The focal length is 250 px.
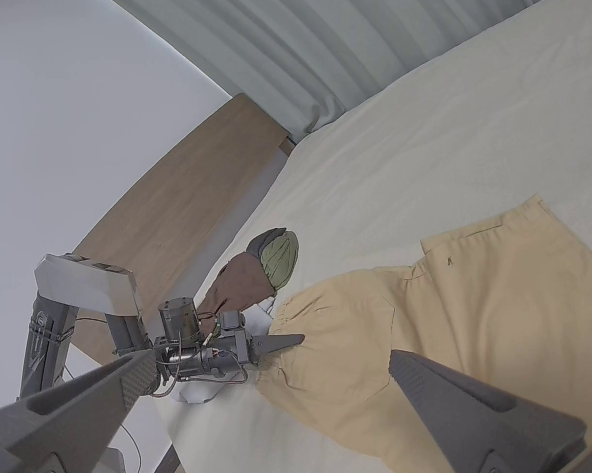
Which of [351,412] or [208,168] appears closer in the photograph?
[351,412]

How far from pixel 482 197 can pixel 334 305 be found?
265 millimetres

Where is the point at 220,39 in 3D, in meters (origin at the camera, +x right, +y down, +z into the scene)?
(-0.378, -1.045, 1.083)

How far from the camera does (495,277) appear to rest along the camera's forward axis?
0.225 m

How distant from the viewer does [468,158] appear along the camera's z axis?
0.380 m

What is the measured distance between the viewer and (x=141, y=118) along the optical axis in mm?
1035

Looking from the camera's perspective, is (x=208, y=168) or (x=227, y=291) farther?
(x=208, y=168)

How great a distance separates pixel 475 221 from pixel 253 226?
2.633 feet

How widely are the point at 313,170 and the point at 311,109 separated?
1.820 feet

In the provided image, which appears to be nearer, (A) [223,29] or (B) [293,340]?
(B) [293,340]

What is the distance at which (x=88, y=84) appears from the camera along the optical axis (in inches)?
34.76

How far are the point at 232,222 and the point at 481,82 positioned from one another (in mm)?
1069

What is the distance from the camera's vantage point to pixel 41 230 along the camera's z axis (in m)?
0.706

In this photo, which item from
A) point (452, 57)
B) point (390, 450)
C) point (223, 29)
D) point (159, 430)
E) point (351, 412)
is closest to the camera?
point (390, 450)

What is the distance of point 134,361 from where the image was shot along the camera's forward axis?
0.246ft

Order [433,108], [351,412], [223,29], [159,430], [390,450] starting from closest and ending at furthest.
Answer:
[390,450] → [351,412] → [433,108] → [159,430] → [223,29]

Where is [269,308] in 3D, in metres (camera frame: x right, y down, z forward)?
(-0.056, 0.156, 0.534)

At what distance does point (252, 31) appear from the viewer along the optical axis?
1031 mm

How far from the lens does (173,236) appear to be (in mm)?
984

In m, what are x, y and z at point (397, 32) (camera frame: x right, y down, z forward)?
(0.442, -0.838, 0.836)

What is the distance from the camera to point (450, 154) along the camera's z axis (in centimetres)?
42.5

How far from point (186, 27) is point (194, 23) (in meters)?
0.059

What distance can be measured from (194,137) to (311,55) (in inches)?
27.88
